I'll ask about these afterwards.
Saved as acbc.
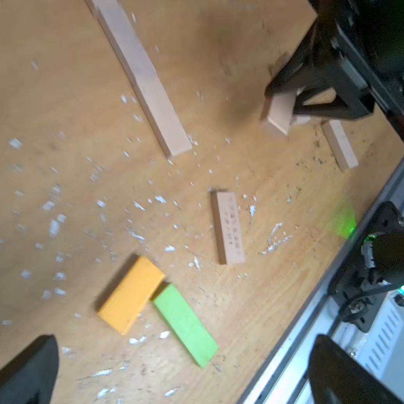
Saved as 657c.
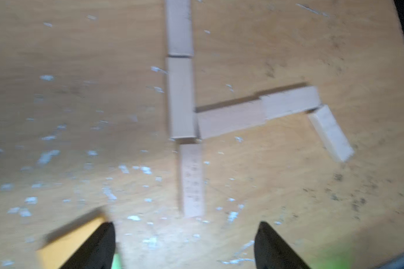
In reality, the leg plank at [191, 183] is 2.7 cm wide.
